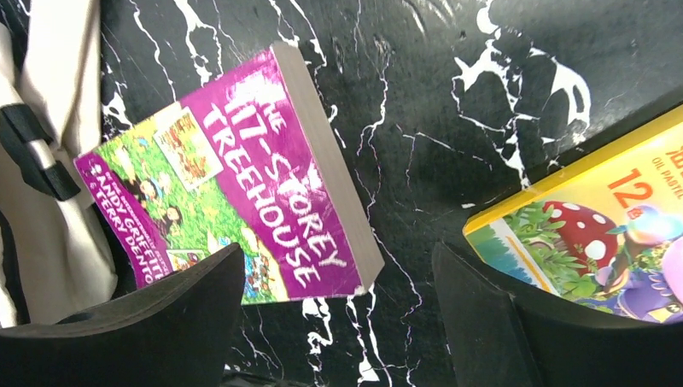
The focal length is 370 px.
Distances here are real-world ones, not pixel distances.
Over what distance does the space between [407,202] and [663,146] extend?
0.11m

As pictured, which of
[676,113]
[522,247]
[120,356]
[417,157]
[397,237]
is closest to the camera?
[120,356]

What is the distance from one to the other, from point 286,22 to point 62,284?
0.28 m

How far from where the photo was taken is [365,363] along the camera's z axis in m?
0.26

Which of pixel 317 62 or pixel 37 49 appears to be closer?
pixel 317 62

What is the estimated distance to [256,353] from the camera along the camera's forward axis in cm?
30.7

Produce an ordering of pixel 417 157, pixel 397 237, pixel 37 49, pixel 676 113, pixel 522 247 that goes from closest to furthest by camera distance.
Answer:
1. pixel 676 113
2. pixel 522 247
3. pixel 417 157
4. pixel 397 237
5. pixel 37 49

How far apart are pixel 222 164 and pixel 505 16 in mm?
152

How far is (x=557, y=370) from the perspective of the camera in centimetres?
6.4

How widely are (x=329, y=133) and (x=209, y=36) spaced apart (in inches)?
3.50

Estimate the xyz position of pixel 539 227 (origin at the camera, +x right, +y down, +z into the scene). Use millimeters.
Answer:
(83, 14, 154)

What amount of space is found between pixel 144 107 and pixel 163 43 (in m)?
0.05

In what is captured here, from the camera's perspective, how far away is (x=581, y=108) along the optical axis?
0.484 feet

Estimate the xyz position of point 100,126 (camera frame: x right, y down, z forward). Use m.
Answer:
(-0.182, -0.050, 0.279)

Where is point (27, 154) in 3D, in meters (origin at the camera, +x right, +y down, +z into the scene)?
(-0.220, -0.027, 0.259)

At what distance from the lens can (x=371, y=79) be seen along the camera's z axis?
0.18 m

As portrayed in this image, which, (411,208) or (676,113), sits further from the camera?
(411,208)

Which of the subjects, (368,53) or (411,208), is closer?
(368,53)

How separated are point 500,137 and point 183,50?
184 millimetres

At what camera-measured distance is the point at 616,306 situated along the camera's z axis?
15.3cm

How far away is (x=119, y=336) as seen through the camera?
66 millimetres

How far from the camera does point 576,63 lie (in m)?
0.14

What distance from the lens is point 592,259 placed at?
150 mm
